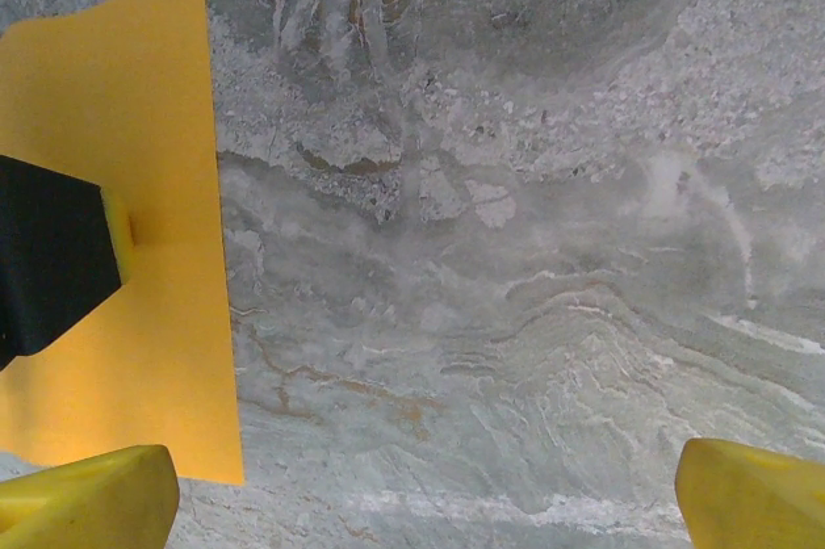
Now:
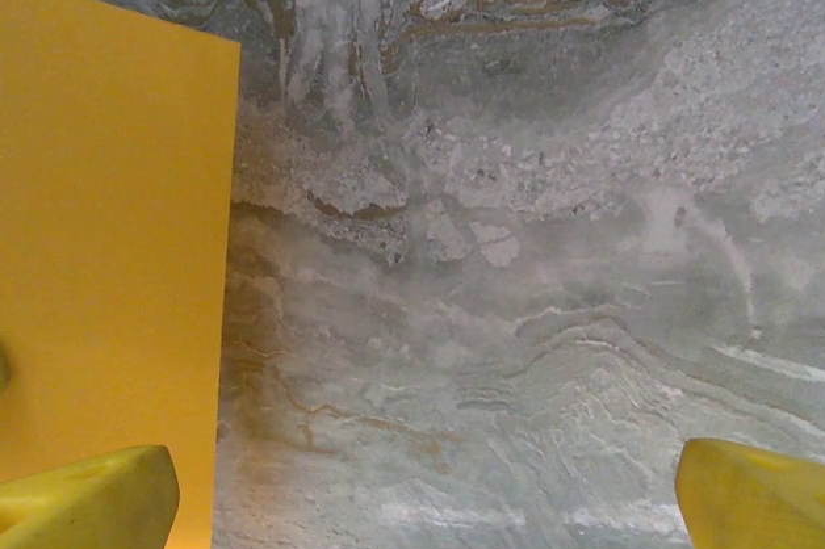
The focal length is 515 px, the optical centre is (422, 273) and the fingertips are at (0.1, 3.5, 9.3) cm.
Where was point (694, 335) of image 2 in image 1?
[689, 304]
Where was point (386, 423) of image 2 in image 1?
[366, 387]
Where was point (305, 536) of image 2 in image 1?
[274, 502]
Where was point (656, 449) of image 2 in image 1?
[643, 419]
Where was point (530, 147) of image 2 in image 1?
[533, 105]
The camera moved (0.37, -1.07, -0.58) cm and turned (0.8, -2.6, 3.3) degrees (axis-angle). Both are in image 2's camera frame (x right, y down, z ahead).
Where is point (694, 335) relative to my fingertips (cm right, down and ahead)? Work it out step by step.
In image 1: (689, 304)
Lens distortion: small
With the camera's turn undone = (689, 304) rotated by (-0.8, 2.6, -3.3) degrees = (721, 296)
Shift in y = 296 - 335 = -39 px
Pixels from centre = 296 - 273 = 23 px
Depth = (focal length × move down - pixels from centre × move ahead) / shift = (515 × (-1.07) - 23 × (-0.58)) / (-39) = (-551.05 - (-13.34)) / (-39) = -537.71 / (-39) = 13.8 cm
Right of the camera = (x - centre x) × depth / focal length = (694 - 422) × 13.8 / 515 = 7.3 cm
Down from the camera = (y - centre y) × depth / focal length = (335 - 273) × 13.8 / 515 = 1.7 cm
Offset = (right, down, depth) - fingertips = (7.3, 1.7, 13.8) - (0.1, 3.5, 9.3) = (7.2, -1.8, 4.5) cm
Would closing now pinch that exact spot? no
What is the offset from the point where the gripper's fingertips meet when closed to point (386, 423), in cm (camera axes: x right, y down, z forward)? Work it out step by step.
In image 1: (366, 387)
Lens distortion: small
With the camera's turn undone = (366, 387) rotated by (-0.8, 2.6, -3.3) degrees = (396, 397)
Shift in y = 397 - 423 = -26 px
Pixels from centre = 397 - 273 = 124 px
Depth = (focal length × move down - pixels from centre × move ahead) / shift = (515 × (-1.07) - 124 × (-0.58)) / (-26) = (-551.05 - (-71.92)) / (-26) = -479.13 / (-26) = 18.4 cm
Right of the camera = (x - centre x) × depth / focal length = (386 - 422) × 18.4 / 515 = -1.3 cm
Down from the camera = (y - centre y) × depth / focal length = (423 - 273) × 18.4 / 515 = 5.4 cm
Offset = (right, down, depth) - fingertips = (-1.3, 5.4, 18.4) - (0.1, 3.5, 9.3) = (-1.4, 1.9, 9.1) cm
Would closing now pinch that exact spot? no
